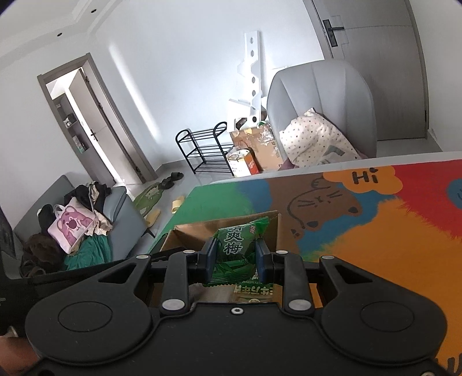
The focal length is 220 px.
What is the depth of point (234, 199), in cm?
48.1
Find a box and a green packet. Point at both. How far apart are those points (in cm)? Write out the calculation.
Box: pixel (241, 161), depth ≈ 177.3 cm
Green packet: pixel (234, 264), depth ≈ 12.8 cm
Difference in the image plane ≈ 29.5 cm
Depth difference = 177.3 - 12.8 = 164.5 cm
Straight-line distance = √(difference in the image plane² + depth difference²) = √(29.5² + 164.5²) = 167.1 cm
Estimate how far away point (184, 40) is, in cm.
166.4
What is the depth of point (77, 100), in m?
2.354
